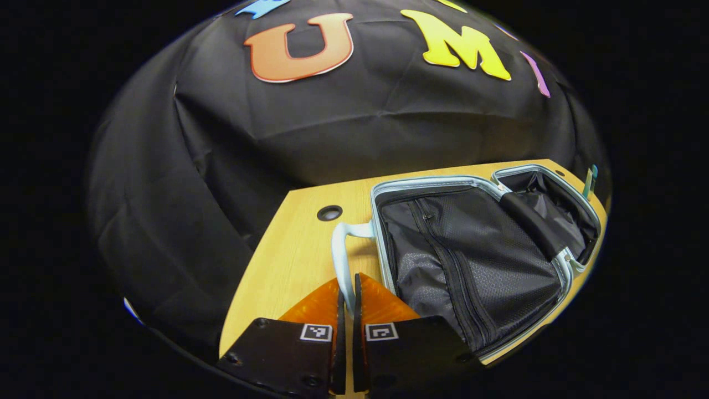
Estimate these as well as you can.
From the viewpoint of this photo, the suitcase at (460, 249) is 17.7 centimetres away.
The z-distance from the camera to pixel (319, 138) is 38.6 centimetres.
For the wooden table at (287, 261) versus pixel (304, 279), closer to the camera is pixel (304, 279).
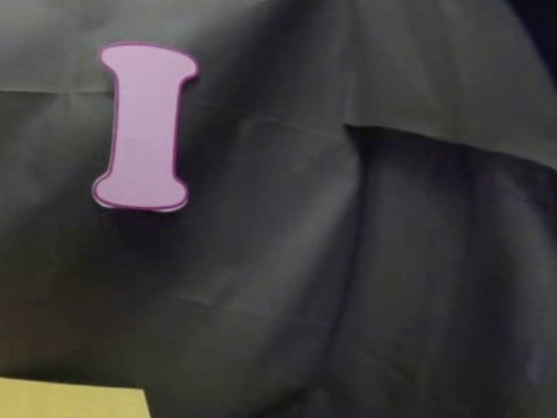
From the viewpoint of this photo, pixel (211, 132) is 80.5 centimetres away.
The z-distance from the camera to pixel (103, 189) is 71.7 centimetres.
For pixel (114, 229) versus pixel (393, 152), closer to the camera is pixel (114, 229).
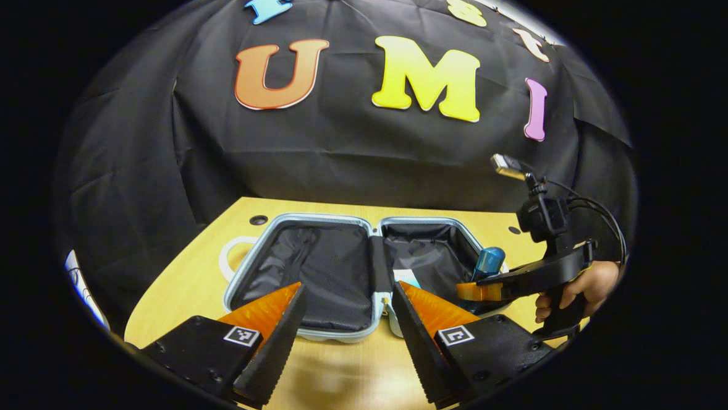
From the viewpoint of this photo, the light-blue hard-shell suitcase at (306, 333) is 18.7 centimetres away.
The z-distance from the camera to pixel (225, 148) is 49.3 centimetres.
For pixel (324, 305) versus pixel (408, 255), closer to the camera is pixel (324, 305).
